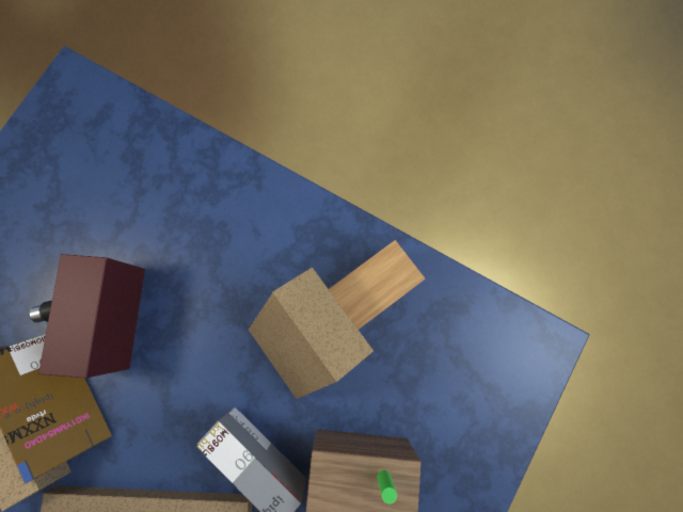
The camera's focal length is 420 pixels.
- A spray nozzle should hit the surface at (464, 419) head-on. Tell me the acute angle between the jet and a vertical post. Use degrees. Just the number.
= 0
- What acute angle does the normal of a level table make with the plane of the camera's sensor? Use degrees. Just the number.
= 81
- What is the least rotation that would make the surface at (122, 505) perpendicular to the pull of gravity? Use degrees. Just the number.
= 0
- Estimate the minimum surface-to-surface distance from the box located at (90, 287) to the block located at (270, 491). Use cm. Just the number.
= 11
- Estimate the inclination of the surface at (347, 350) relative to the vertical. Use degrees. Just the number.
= 64
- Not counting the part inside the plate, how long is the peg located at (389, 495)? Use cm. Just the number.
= 4
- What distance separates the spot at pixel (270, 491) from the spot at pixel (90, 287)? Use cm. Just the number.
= 23
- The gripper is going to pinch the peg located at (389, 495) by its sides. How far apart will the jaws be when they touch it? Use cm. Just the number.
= 1
